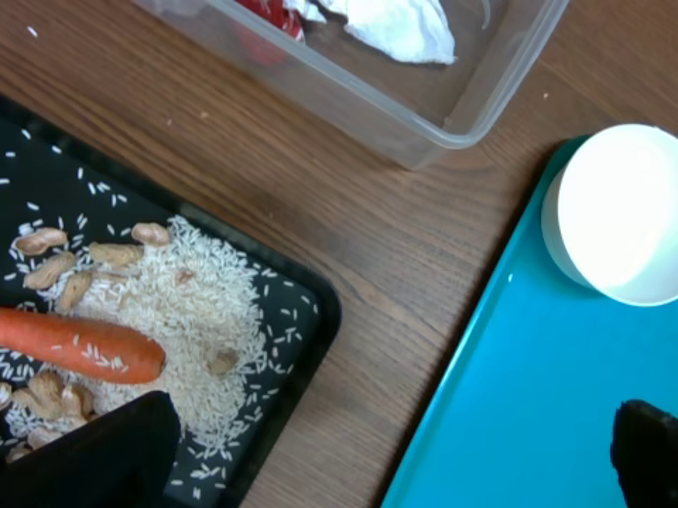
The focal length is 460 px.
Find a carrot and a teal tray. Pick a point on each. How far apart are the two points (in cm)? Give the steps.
Carrot: at (38, 336), depth ≈ 25.1 cm
Teal tray: at (562, 353), depth ≈ 33.3 cm
Offset in the image plane ≈ 31.9 cm
Depth offset = 33.3 − 25.1 = 8.2 cm
Total distance = √(offset in the image plane² + depth offset²) = √(31.9² + 8.2²) = 32.9 cm
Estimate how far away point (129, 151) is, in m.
0.287
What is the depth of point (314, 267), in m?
0.304
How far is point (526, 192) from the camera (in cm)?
33.9
